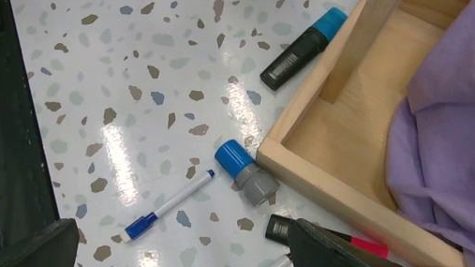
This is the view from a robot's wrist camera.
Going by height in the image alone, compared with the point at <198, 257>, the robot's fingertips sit higher.
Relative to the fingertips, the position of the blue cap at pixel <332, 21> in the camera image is higher.
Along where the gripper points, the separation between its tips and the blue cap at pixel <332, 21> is 29 centimetres.
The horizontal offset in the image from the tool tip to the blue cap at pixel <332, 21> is 15 centimetres to the right.
